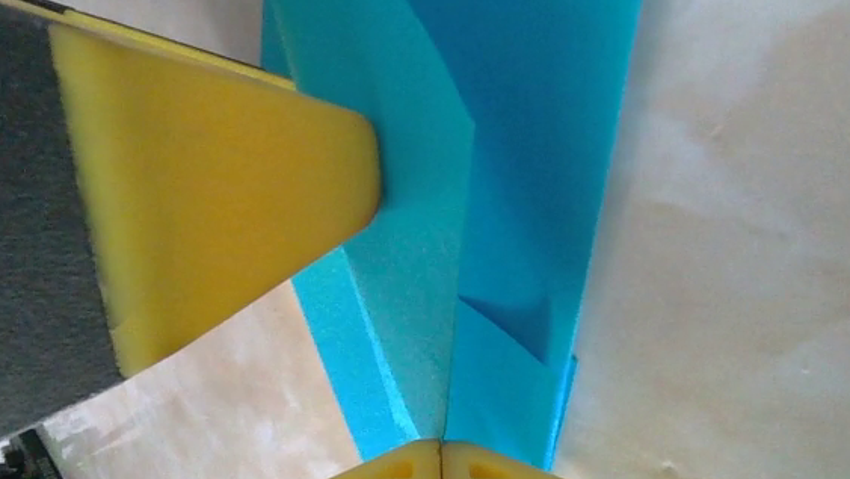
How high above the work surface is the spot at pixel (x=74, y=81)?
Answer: Its height is 0.062 m.
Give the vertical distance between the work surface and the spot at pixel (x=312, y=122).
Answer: It's 0.036 m up.
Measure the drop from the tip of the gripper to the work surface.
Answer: The drop is 0.019 m.
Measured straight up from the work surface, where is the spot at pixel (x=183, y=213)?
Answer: Its height is 0.054 m.
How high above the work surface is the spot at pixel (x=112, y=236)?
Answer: Its height is 0.060 m.
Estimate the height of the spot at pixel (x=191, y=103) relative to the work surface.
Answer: Its height is 0.052 m.
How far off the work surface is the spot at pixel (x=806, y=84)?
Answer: It's 0.000 m up.
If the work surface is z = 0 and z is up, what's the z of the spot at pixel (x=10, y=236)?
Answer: It's 0.068 m up.
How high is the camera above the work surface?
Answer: It's 0.079 m up.
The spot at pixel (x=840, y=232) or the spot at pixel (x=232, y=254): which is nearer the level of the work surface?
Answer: It's the spot at pixel (x=840, y=232).
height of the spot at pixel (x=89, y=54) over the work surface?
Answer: It's 0.061 m up.
